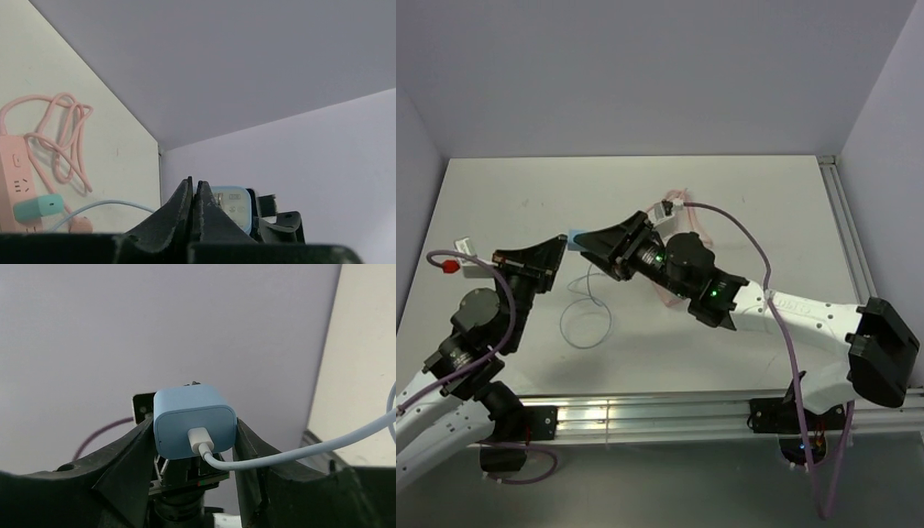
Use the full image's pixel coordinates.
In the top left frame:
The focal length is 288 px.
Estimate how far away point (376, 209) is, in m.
0.782
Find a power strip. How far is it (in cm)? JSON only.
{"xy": [3, 176], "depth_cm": 37.8}
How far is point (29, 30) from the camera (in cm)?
52.2
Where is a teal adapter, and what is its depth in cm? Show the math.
Pixel: (36, 208)
Edges: (35, 197), (41, 217)
Apparent size = √((41 - 35)² + (217 - 197)²) = 21 px
Actual size ≈ 2.8 cm
Distance = focal length · actual size / apparent size = 288 · 2.8 / 21 = 38.4 cm
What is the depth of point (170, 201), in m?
0.111
